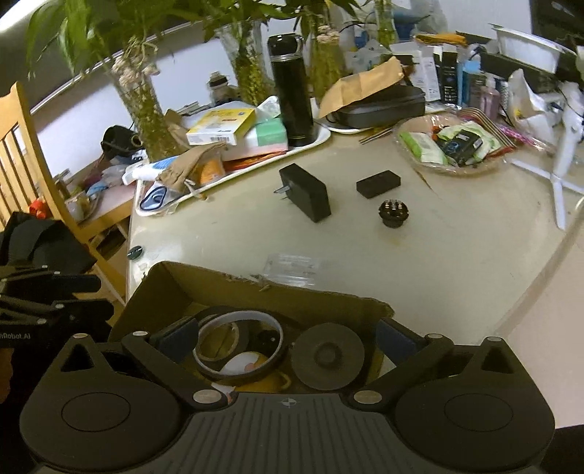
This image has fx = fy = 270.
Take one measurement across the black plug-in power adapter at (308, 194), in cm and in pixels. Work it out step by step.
Physical span ≈ 10.0 cm
Endpoints: (279, 169), (331, 213)
Span in the image = √((331 − 279)² + (213 − 169)²) = 68 px
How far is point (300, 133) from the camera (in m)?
0.524
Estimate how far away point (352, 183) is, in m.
0.429
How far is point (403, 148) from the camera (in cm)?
45.2
